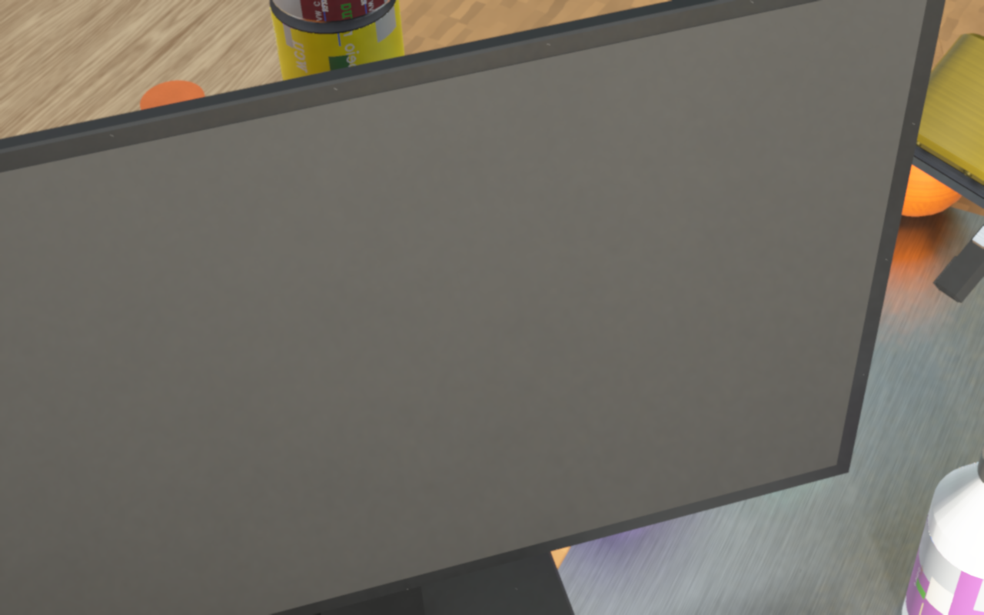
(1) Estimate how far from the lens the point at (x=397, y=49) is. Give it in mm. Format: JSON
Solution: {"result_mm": 799}
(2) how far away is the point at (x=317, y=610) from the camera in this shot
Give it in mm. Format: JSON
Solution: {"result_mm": 793}
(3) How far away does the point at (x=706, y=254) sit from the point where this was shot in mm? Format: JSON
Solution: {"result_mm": 686}
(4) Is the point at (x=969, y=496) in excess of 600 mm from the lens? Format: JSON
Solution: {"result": true}
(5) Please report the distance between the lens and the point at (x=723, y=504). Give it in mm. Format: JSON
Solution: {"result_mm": 831}
